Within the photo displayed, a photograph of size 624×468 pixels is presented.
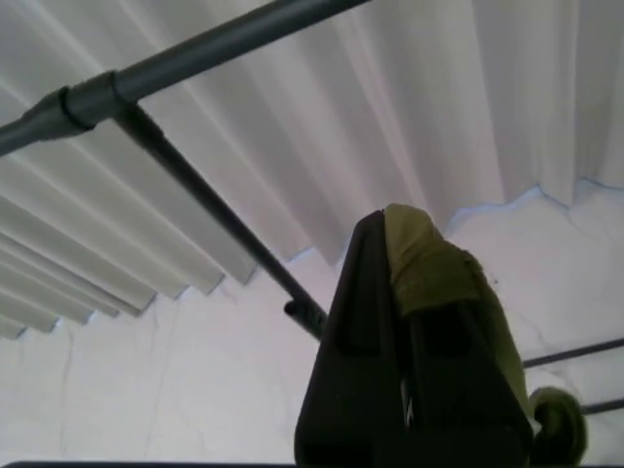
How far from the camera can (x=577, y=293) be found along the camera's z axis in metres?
1.146

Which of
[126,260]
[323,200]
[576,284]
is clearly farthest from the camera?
[126,260]

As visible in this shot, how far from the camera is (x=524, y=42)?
3.150ft

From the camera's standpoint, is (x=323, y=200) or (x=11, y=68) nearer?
(x=11, y=68)

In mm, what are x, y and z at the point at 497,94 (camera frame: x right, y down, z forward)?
(490, -369, 1065)

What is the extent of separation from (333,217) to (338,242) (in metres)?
0.110

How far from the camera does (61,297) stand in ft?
6.116

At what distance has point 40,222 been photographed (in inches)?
57.83

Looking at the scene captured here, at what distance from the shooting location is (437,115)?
3.760ft

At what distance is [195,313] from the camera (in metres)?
1.744

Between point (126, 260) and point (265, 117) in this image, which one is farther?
point (126, 260)

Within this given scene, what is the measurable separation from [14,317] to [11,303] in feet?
0.391

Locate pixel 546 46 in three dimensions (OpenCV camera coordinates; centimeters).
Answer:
(55.6, -44.6, 94.3)

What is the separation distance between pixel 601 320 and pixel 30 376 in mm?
2255

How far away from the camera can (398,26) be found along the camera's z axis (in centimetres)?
94.2

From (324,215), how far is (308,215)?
0.069 metres

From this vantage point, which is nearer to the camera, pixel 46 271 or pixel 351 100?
pixel 351 100

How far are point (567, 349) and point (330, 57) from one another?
98.7 centimetres

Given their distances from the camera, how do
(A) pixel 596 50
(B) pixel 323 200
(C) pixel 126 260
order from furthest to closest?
(C) pixel 126 260, (B) pixel 323 200, (A) pixel 596 50

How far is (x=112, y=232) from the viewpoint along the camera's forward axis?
1497 mm

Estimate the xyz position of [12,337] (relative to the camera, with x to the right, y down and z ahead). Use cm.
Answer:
(-145.4, 50.6, 217.2)

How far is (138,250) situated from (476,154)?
121.4 cm

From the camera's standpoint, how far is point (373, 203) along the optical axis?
1.388 metres
